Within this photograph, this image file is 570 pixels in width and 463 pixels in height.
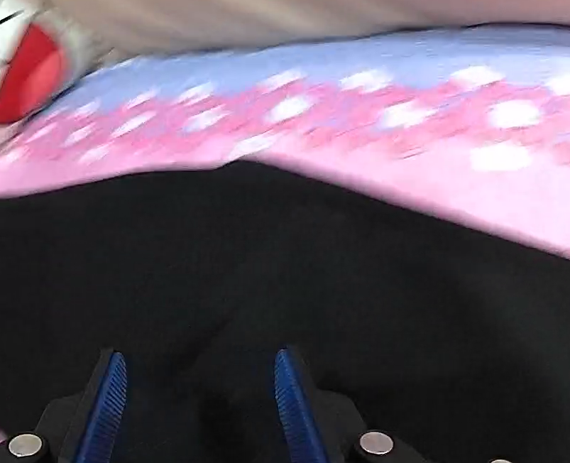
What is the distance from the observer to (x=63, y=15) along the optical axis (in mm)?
566

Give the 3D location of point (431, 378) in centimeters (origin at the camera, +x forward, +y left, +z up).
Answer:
(17.6, -6.5, -6.1)

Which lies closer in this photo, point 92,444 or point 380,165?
point 92,444

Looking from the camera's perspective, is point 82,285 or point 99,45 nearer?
point 82,285

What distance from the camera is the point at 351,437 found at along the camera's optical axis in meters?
0.083

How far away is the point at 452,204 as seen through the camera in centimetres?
25.9

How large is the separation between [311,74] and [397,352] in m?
0.324

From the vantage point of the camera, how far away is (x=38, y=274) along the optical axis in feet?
0.979

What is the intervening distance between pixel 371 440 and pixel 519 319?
137 millimetres

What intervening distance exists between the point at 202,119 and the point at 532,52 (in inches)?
13.43

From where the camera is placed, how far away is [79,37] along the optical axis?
1.957 ft

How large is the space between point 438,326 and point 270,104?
0.287 m

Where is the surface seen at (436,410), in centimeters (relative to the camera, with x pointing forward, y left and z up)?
(16.5, -6.6, -7.2)

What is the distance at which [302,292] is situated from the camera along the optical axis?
0.740ft

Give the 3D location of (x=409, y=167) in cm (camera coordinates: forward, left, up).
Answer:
(29.3, -8.6, 4.3)

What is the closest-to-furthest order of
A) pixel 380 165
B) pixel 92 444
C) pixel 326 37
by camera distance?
1. pixel 92 444
2. pixel 380 165
3. pixel 326 37

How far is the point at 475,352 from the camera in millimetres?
177

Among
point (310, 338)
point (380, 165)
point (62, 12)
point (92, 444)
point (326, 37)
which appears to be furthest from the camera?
point (62, 12)

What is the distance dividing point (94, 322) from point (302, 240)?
13.6 centimetres

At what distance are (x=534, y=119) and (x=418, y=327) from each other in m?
0.212

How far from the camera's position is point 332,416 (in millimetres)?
89

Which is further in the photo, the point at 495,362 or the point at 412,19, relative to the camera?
the point at 412,19

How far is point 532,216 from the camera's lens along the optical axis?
0.768 ft
